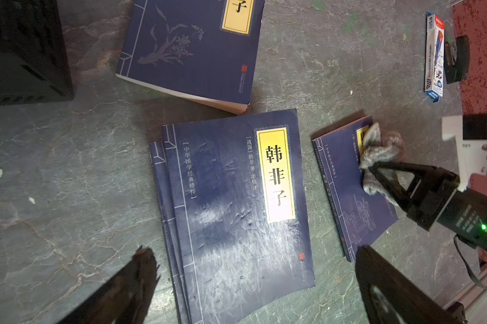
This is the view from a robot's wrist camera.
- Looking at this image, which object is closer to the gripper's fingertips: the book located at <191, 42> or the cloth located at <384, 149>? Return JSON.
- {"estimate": "book"}
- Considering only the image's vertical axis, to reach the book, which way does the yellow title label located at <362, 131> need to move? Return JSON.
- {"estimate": "up"}
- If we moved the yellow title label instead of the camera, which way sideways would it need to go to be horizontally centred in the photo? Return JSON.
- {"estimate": "left"}
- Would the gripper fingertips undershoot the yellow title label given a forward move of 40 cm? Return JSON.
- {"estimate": false}
